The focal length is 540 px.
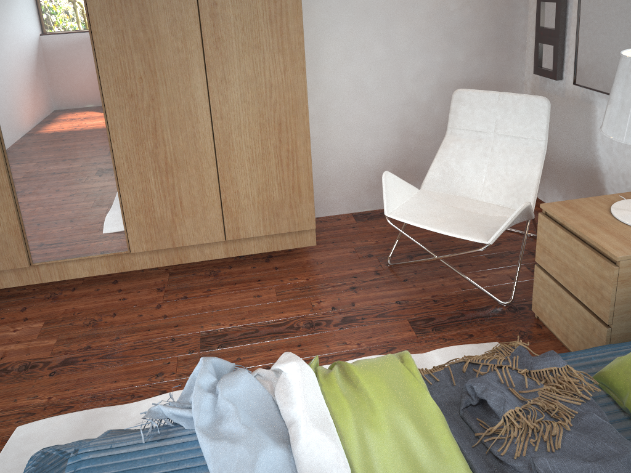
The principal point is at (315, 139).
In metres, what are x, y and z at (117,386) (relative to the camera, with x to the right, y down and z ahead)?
(-0.74, 0.92, 1.99)

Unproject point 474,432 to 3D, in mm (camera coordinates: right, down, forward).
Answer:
(385, 711, 1300)

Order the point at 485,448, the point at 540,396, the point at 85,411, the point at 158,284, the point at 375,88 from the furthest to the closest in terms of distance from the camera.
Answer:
the point at 375,88 → the point at 158,284 → the point at 85,411 → the point at 540,396 → the point at 485,448

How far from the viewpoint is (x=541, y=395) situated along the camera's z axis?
4.48ft

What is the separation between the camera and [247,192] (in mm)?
2519

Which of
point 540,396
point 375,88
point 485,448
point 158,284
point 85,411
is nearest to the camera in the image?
point 485,448

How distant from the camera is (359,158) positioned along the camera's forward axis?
3219 mm

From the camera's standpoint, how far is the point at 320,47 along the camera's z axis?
9.81 feet

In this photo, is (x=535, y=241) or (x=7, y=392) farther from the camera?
(x=535, y=241)

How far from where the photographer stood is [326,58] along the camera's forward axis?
301cm

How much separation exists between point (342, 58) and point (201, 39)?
0.98m

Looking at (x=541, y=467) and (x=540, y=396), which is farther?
(x=540, y=396)

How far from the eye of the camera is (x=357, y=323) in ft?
7.44

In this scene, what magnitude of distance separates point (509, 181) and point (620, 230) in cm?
79

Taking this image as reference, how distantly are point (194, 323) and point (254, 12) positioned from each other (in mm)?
1370

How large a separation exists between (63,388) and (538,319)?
188cm

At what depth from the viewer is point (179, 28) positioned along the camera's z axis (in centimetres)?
226

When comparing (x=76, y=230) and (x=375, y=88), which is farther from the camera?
(x=375, y=88)

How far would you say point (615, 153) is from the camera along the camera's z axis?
2558 millimetres

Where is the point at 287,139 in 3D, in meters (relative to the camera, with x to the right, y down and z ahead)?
(-0.13, 0.00, 2.48)

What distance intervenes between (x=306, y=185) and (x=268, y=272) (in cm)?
51

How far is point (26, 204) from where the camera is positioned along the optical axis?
236cm

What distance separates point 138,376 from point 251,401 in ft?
2.78
